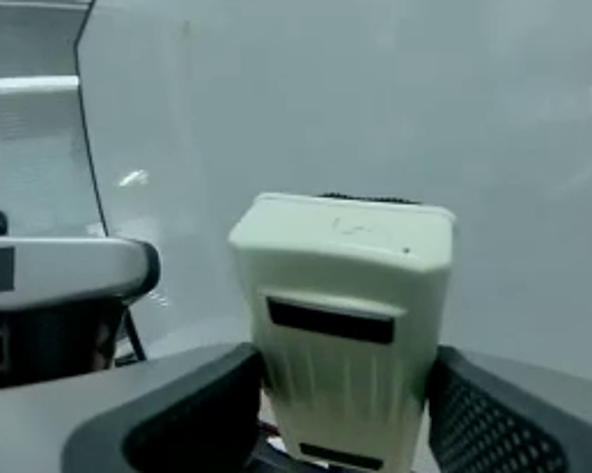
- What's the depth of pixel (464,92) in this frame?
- 7.7 in
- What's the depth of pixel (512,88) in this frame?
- 6.9 in
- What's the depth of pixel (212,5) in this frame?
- 13.6 in
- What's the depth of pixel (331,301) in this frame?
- 3.4 in
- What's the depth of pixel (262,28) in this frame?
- 11.9 in
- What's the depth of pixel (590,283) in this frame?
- 7.1 in
